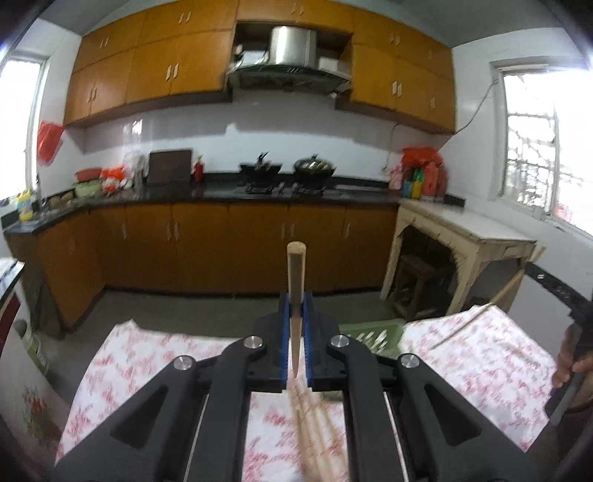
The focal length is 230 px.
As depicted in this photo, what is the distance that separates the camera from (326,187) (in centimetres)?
183.6

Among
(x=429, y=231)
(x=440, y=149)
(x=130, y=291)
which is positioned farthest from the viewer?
(x=440, y=149)

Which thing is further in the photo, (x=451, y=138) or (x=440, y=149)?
(x=440, y=149)

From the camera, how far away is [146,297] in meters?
1.459

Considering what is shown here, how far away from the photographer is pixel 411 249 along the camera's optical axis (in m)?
1.620

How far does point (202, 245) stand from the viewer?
141.8 centimetres

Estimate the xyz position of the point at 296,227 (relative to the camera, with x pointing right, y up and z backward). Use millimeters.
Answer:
(5, 96, -1477)

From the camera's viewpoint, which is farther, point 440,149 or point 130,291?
point 440,149

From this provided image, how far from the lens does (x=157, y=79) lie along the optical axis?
3.617ft

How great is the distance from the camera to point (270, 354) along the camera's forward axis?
3.02 inches

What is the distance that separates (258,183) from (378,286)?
4.146ft

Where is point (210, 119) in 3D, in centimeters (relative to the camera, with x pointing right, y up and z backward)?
(-71.9, 102.8, -162.2)

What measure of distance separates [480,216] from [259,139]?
1868mm

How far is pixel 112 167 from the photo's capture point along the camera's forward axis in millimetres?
1566

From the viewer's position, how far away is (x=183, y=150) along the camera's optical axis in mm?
1637

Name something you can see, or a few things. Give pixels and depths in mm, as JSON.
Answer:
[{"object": "brown base cabinets", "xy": [208, 248], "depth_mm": 1433}]

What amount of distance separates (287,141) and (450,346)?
1812 millimetres

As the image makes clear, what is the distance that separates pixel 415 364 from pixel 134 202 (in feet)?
5.382
